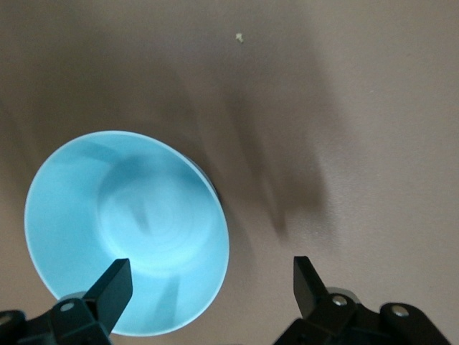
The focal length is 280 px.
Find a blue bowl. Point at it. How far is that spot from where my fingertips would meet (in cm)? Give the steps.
Where the fingertips would meet: pixel (213, 274), depth ~ 16.4 cm
Blue bowl: pixel (128, 233), depth ~ 19.2 cm
Forward = object depth - fingertip depth = 19.2 - 16.4 = 2.8 cm
Right of the fingertips ~ -6.1 cm
Down from the fingertips ~ -1.8 cm
Straight-line distance = sqrt(forward**2 + right**2 + down**2) = sqrt(2.8**2 + (-6.1)**2 + (-1.8)**2) = 6.9 cm
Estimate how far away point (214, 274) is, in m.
0.160
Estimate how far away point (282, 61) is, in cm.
16.6
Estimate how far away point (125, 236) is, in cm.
19.3
